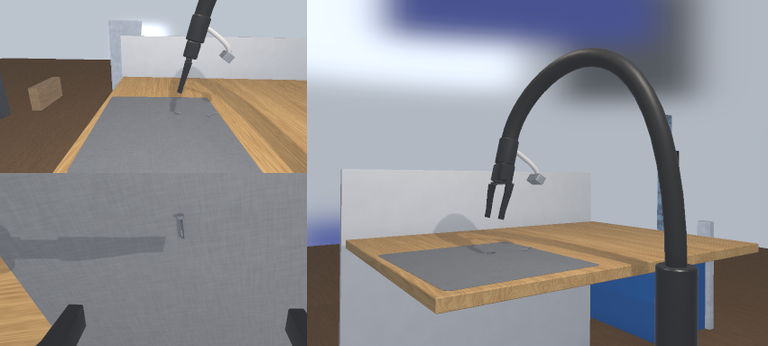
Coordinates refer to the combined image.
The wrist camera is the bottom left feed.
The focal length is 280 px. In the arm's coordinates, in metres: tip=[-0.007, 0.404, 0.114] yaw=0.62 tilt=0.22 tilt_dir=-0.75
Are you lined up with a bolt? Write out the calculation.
Bolt: at (181, 224)
Spot straight below the gripper: (180, 221)
Error right in the image ≈ 0.000 m
Error up in the image ≈ -0.003 m
Image right, in the arm's axes = (cos(yaw), sin(yaw)) = (cos(0.62), sin(0.62)) = (0.814, 0.581)
Image up, in the arm's axes = (-sin(yaw), cos(yaw)) = (-0.581, 0.814)
Move = error right * image right + error up * image up = 0.000 * (0.814, 0.581) + (-0.003) * (-0.581, 0.814) = (0.002, -0.002) m
New position = tip + move = (-0.007, 0.404) + (0.002, -0.002) = (-0.005, 0.402) m
Length of the move = sqrt(0.002^2 + (-0.002)^2) = 0.003 m
Lined up (within 0.02 m)? 0.003 < 0.02, so yes
